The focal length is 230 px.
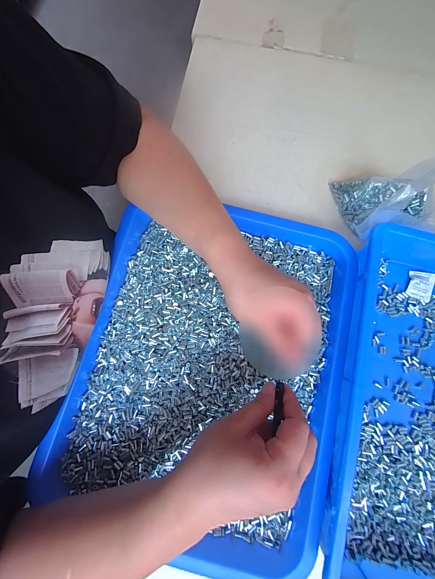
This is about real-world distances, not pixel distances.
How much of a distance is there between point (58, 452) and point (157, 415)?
11.5cm

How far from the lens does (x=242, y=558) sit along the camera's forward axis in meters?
0.239

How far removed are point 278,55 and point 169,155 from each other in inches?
12.99

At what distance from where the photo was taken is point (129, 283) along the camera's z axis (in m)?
0.299

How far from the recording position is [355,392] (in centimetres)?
28.4

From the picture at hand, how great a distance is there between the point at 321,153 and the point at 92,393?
17.94 inches

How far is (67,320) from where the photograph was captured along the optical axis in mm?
230

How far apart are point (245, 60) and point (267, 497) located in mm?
577

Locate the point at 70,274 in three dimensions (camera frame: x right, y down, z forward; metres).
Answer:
(-0.140, -0.014, 0.220)

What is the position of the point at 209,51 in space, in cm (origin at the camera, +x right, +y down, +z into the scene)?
(-1.4, -41.2, 39.6)

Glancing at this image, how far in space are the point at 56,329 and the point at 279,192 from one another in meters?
0.326

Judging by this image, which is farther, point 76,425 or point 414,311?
point 414,311

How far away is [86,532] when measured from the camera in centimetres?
18.0

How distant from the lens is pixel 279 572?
9.14 inches

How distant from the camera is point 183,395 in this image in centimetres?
27.1

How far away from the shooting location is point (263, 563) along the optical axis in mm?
238

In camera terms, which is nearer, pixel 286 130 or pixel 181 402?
pixel 181 402

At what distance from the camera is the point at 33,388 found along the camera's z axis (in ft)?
0.637

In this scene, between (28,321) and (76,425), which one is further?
(76,425)

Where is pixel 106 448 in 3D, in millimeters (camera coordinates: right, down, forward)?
(-127, 181, 267)

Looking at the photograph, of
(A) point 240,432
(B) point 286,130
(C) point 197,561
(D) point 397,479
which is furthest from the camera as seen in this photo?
(B) point 286,130

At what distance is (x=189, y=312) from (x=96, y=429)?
0.562ft

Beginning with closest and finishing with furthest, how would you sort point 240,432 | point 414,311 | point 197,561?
1. point 240,432
2. point 197,561
3. point 414,311
